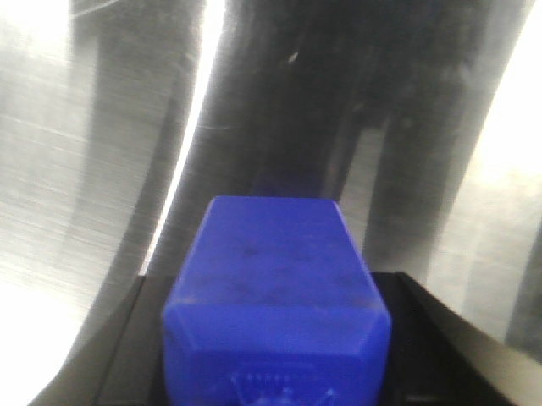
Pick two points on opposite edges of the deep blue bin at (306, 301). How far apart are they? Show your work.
Real span ≈ 3.7 cm
Opposite edges: (167, 301), (382, 301)
Span in the image = 382 - 167 = 215 px
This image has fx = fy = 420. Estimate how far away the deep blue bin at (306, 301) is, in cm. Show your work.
Distance from the camera = focal length * real span / span in the image = 420 * 3.7 / 215 = 7.2 cm
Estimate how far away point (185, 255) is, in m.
0.192
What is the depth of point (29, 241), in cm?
19.3
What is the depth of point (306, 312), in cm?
7.1
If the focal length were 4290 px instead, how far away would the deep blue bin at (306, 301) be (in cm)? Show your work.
Distance from the camera = focal length * real span / span in the image = 4290 * 3.7 / 215 = 73.8 cm
